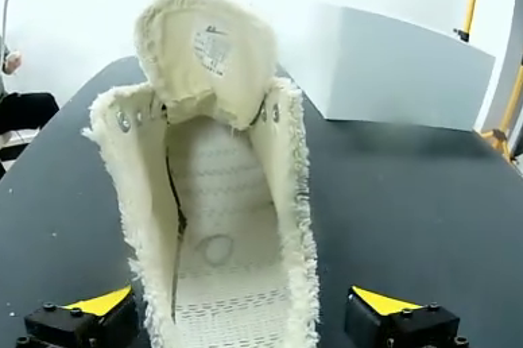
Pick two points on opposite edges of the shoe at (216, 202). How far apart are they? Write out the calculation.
Actual span ≈ 8.0 cm
Edges: (123, 232), (308, 173)
Apparent span = √((308 − 123)² + (232 − 173)²) = 194 px
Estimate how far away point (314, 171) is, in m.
0.24
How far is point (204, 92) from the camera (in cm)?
16.4
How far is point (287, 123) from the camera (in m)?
0.12
